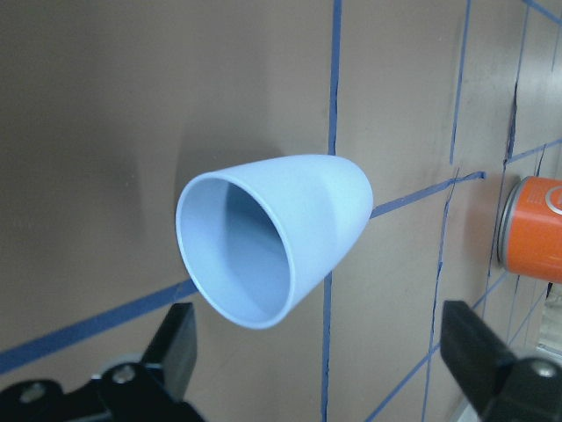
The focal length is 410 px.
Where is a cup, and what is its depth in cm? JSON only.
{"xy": [264, 228], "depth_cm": 23.8}
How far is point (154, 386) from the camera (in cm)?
9.5
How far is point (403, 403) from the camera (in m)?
0.479
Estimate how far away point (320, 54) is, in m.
0.269
